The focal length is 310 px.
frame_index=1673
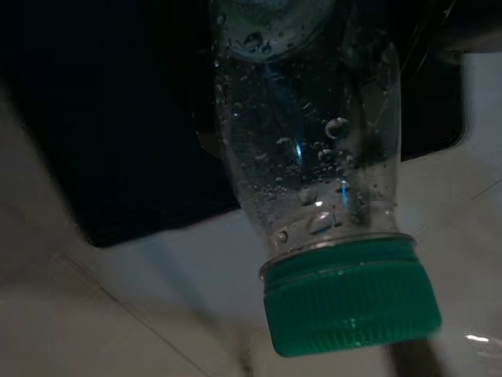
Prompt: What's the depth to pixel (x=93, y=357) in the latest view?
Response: Approximately 0.902 m.

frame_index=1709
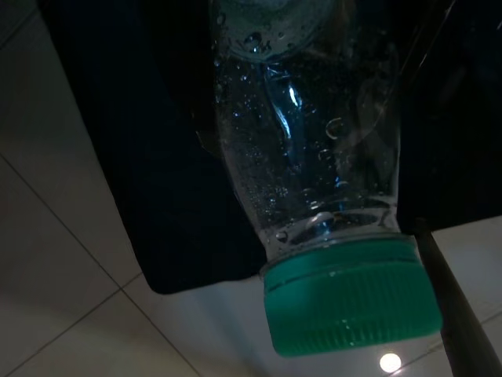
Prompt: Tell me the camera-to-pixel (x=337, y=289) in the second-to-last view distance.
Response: Estimated at 0.081 m.

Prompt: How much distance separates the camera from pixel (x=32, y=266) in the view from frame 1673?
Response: Maybe 0.821 m.

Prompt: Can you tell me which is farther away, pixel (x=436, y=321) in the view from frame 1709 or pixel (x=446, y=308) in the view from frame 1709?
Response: The more distant is pixel (x=446, y=308) in the view from frame 1709.

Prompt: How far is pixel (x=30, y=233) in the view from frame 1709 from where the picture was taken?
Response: That's 0.836 m.

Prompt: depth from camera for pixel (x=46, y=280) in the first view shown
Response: I'd estimate 0.831 m.

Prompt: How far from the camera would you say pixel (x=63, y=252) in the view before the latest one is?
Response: That's 0.812 m.

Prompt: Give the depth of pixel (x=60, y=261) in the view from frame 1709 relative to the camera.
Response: About 0.839 m.

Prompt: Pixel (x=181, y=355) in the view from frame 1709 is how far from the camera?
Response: The depth is 0.852 m.

